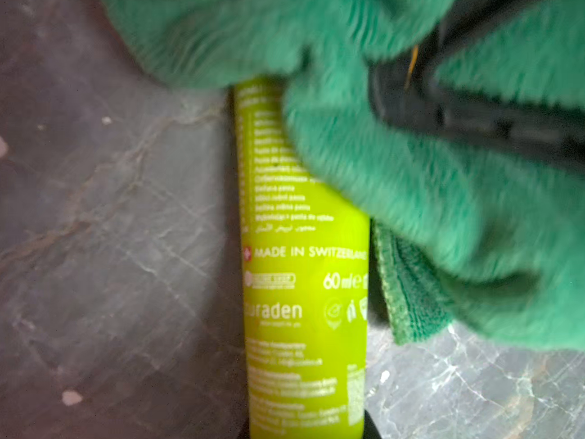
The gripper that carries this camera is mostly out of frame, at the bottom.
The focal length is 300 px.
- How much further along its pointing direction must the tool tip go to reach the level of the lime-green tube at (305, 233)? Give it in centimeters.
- 0.6 centimeters
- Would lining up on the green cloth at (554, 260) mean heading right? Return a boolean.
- true
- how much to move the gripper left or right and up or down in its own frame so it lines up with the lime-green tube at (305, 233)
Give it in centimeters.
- left: 0.1 centimeters, up: 5.9 centimeters
